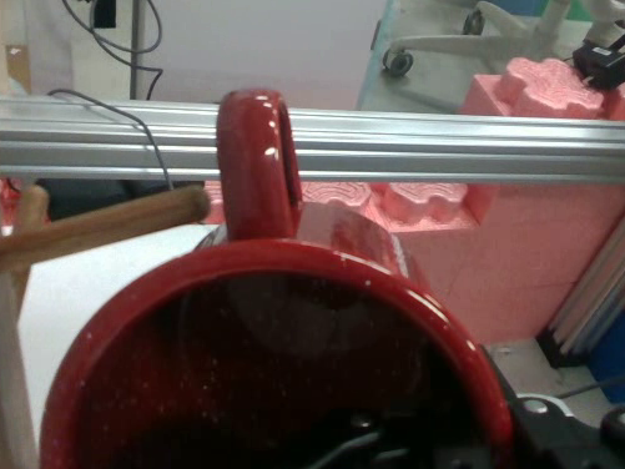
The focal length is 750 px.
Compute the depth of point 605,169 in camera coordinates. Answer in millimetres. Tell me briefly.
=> Relative to the camera, point 605,169 sits at a depth of 976 millimetres.
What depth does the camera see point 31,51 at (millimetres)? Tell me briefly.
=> From where the picture was taken, point 31,51 is about 887 millimetres away.
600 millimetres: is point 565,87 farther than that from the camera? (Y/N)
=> Y.
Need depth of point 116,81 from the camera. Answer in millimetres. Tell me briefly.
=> From the lens, point 116,81 is about 1811 millimetres away.
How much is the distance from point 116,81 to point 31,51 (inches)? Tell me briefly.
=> The distance of point 116,81 from point 31,51 is about 37.3 inches.
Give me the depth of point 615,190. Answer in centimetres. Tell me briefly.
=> The distance between the lens and point 615,190 is 111.7 centimetres.
